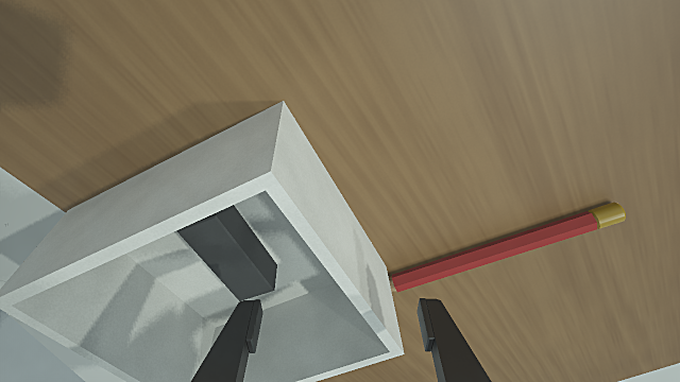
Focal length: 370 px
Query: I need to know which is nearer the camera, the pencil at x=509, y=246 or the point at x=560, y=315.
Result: The pencil at x=509, y=246.
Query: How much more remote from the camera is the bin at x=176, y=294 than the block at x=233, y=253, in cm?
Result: 4 cm.
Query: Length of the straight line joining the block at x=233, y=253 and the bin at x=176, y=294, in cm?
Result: 7 cm.
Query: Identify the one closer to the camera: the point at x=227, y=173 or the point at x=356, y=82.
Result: The point at x=227, y=173.
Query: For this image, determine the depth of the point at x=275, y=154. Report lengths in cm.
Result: 12 cm.
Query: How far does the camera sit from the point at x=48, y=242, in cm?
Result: 16 cm.
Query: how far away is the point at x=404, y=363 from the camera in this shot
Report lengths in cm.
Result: 28 cm.
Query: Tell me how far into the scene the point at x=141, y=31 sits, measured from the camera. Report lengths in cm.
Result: 13 cm.
